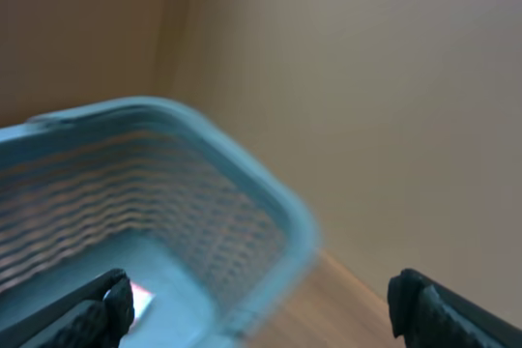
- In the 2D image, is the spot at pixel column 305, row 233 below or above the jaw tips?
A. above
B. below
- A
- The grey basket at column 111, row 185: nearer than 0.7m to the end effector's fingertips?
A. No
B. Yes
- B
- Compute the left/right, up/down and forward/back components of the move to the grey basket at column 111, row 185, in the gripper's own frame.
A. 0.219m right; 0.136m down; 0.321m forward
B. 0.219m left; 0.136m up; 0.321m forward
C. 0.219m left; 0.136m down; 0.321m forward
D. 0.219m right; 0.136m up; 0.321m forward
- C
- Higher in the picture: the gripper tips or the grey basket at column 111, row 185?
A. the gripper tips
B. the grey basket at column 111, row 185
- B
